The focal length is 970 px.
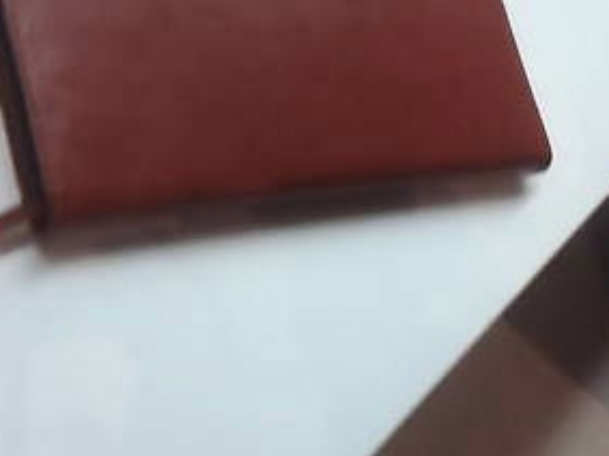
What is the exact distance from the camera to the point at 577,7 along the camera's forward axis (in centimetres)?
49.0

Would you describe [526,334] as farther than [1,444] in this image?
Yes

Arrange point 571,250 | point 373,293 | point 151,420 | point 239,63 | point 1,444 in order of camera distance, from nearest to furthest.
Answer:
point 1,444 → point 151,420 → point 239,63 → point 373,293 → point 571,250

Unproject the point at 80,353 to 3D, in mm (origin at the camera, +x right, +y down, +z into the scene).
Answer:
(-63, 36, 296)

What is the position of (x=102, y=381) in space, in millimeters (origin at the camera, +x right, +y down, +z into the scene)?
(-57, 44, 296)

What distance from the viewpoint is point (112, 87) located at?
303 millimetres

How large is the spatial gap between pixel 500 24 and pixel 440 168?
0.086m

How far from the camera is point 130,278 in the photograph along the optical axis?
31.1 centimetres

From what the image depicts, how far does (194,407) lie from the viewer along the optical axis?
1.014 feet

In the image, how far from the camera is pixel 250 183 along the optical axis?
0.318 metres

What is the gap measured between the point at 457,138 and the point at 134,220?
13.0 cm

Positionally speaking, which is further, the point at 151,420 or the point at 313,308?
the point at 313,308

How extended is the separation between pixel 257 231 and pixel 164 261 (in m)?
0.036

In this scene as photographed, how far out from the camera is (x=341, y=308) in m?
0.350

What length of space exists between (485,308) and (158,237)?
0.139 meters

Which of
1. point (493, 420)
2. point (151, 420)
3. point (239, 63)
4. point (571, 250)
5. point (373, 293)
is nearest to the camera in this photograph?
point (151, 420)

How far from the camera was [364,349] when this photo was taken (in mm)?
349

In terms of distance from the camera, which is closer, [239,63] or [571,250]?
[239,63]

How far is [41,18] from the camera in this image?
29.8 centimetres

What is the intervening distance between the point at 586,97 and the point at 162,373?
0.266 metres

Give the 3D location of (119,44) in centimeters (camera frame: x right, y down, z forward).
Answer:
(-5.6, -5.6, 30.8)

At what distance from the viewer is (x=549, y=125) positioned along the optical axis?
17.57 inches

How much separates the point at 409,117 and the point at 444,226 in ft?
0.168
